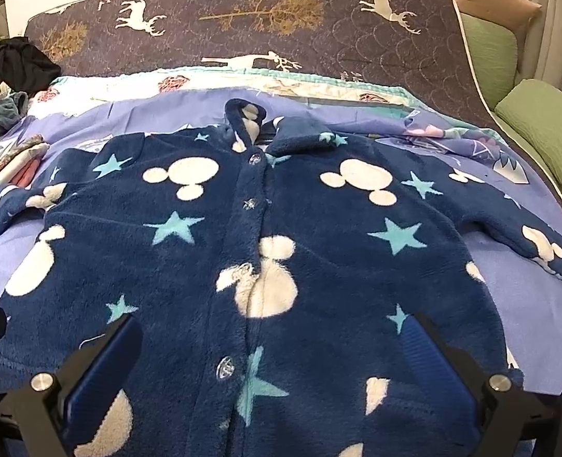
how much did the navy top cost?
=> can't tell from the photo
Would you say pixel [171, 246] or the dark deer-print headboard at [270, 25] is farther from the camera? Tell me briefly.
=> The dark deer-print headboard at [270, 25] is more distant.
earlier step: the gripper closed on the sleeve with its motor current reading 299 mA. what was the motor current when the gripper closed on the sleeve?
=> 299 mA
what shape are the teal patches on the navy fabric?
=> they're five-pointed stars.
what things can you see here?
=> there's a navy patterned button-up top, purple bedding, a dark cloth with deer on it, green cushions and two gripper fingers.
